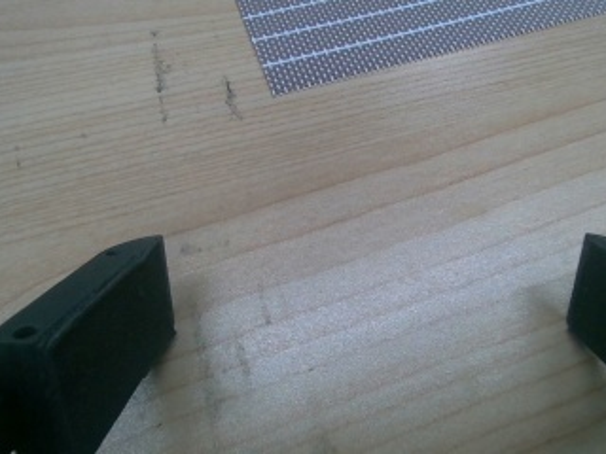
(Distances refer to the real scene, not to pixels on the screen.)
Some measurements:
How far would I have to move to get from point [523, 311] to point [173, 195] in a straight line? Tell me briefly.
Approximately 9.9 cm.
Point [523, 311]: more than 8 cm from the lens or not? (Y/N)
Y
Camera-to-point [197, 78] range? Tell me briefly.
Approximately 13.7 cm.
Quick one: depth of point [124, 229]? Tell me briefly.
Around 11.6 cm.
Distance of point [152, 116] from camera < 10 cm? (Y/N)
N
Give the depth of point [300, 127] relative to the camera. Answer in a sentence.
That's 12.7 cm.
